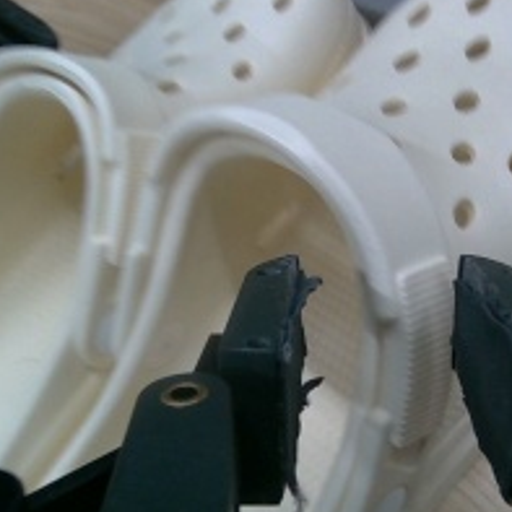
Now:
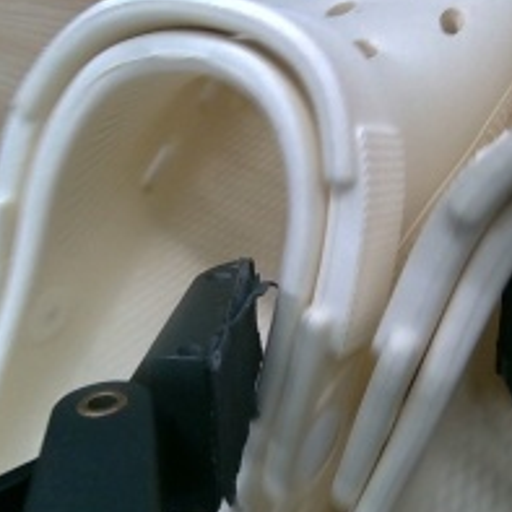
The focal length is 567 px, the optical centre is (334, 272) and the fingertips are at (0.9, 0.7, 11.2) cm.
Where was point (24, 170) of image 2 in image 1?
out of view
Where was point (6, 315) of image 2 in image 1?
out of view
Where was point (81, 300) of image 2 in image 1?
[0, 248]
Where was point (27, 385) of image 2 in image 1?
out of view
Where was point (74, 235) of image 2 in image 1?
out of view
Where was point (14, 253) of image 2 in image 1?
out of view
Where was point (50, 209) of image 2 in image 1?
out of view
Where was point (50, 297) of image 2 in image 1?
out of view
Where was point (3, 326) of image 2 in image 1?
out of view
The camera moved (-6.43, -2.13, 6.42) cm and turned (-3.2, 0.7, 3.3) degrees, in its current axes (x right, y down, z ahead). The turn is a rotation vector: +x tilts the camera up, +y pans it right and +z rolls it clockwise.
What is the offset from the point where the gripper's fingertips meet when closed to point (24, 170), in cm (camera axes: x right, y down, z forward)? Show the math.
Match in image 1: out of view, so can't triangulate
Depth by eye: about 12.0 cm
Right of the camera = (x - centre x) * depth / focal length = (24 - 334) * 12.0 / 567 = -6.6 cm
Down from the camera = (y - centre y) * depth / focal length = (170 - 272) * 12.0 / 567 = -2.2 cm
Offset = (right, down, depth) - fingertips = (-6.6, -2.2, 12.0) - (0.9, 0.7, 11.2) = (-7.5, -2.9, 0.8) cm
Between the fingers? no
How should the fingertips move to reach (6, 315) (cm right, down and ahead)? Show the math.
Match in image 1: out of view, so can't triangulate
Depth by eye: about 13.0 cm
Right of the camera = (x - centre x) * depth / focal length = (6 - 334) * 13.0 / 567 = -7.5 cm
Down from the camera = (y - centre y) * depth / focal length = (315 - 272) * 13.0 / 567 = 1.0 cm
Offset = (right, down, depth) - fingertips = (-7.5, 1.0, 13.0) - (0.9, 0.7, 11.2) = (-8.4, 0.3, 1.8) cm
Between the fingers? no
